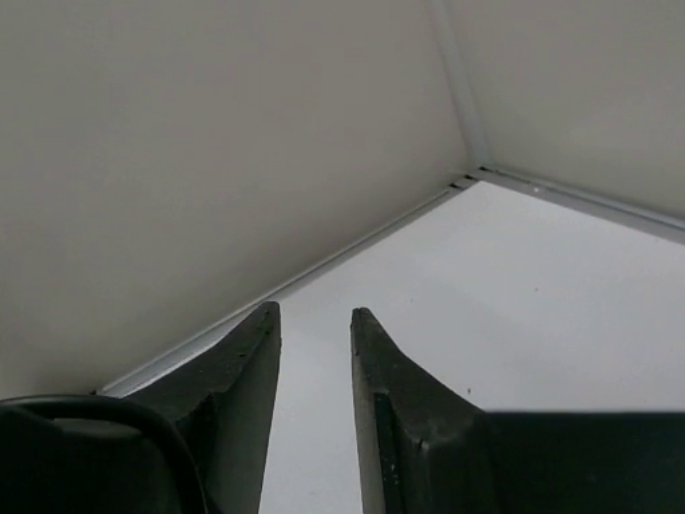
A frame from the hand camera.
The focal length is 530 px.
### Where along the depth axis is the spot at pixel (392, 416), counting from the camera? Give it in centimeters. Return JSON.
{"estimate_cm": 7.4}

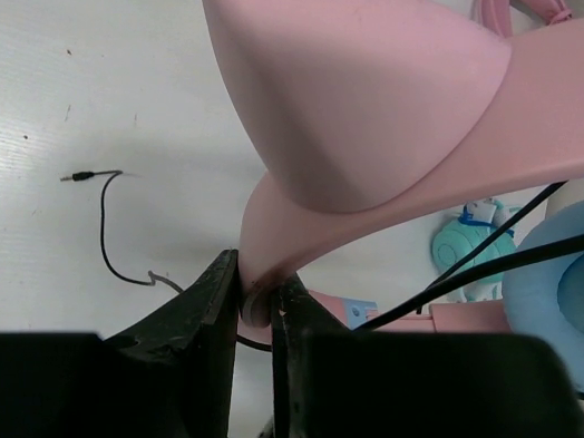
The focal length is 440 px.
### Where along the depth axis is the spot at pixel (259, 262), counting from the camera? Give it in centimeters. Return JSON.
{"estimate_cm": 11.3}

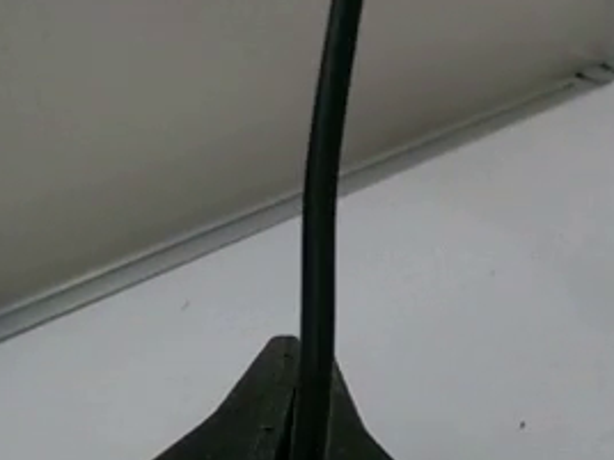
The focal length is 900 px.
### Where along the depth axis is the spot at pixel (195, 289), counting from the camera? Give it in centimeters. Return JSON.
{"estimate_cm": 61.8}

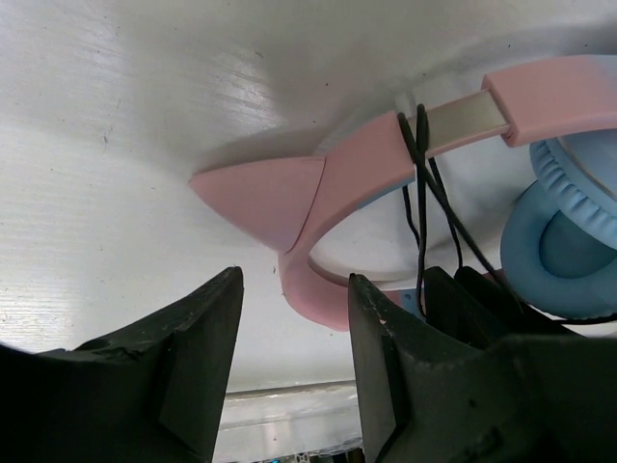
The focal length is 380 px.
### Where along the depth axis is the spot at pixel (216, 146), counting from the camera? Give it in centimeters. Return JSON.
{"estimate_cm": 13.7}

